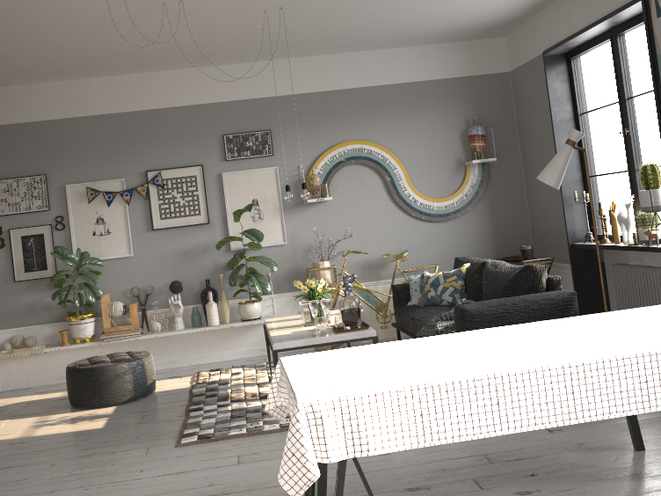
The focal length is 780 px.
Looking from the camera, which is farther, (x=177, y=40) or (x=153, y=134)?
(x=153, y=134)

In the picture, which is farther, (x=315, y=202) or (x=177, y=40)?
(x=315, y=202)

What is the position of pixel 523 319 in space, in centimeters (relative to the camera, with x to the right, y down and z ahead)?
(133, 49, 548)

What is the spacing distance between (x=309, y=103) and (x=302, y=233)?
1.35m

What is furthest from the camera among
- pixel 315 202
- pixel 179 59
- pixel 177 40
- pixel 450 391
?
pixel 315 202

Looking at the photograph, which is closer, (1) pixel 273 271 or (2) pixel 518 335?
(2) pixel 518 335

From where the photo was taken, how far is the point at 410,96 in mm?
8138

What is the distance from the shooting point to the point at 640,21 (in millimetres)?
6017

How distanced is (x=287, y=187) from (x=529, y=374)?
3895 mm

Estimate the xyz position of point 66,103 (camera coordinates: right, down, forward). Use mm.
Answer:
(-2670, -1458, 7694)

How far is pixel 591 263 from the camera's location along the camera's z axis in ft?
24.2

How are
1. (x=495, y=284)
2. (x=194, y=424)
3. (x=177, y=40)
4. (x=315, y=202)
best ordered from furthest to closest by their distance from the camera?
(x=315, y=202)
(x=177, y=40)
(x=495, y=284)
(x=194, y=424)

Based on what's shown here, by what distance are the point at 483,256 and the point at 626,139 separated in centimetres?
220

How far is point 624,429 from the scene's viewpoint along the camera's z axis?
4.28 m

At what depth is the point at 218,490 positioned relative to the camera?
13.2 feet

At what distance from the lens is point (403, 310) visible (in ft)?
23.9

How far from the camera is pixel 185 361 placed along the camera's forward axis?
7893 mm

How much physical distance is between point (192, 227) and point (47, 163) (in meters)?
1.59

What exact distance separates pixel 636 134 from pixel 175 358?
15.7 feet

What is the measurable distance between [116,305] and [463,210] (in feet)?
12.0

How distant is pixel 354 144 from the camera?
8.03 m

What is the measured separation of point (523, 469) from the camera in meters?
3.85

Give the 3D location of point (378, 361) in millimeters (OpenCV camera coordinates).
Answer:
(167, 398, 2778)
